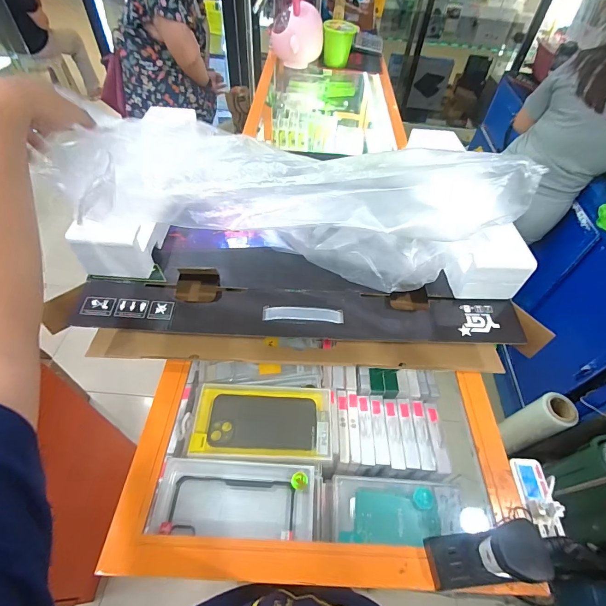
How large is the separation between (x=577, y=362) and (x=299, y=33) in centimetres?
155.1

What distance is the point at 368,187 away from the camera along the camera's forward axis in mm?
396

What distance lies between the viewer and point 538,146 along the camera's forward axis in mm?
1222

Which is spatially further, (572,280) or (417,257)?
(572,280)

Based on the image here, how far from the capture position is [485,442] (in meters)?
0.45

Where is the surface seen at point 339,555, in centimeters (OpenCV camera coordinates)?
(3.9, 27.2, 37.3)

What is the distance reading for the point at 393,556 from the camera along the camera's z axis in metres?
0.37

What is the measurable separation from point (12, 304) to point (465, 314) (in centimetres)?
50.1

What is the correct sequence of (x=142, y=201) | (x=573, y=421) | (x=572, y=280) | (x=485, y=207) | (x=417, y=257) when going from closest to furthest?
(x=485, y=207) → (x=417, y=257) → (x=142, y=201) → (x=573, y=421) → (x=572, y=280)

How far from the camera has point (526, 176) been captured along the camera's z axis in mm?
347

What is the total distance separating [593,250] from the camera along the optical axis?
122.6 cm

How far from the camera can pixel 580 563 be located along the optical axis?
3.855 feet

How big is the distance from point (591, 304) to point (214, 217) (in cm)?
140.0

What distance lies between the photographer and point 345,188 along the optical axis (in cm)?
39.7

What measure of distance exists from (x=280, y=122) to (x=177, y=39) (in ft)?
2.07

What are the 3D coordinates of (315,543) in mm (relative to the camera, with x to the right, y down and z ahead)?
(14, 268, 386)

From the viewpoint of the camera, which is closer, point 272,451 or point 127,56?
point 272,451

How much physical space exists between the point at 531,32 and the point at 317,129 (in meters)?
1.60

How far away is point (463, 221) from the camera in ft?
1.31

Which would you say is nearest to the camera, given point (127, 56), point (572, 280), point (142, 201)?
point (142, 201)

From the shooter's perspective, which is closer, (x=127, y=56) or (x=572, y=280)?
(x=572, y=280)

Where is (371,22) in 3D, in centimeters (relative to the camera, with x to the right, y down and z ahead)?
(31.8, -130.1, 160.4)

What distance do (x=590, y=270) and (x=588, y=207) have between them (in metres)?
0.23
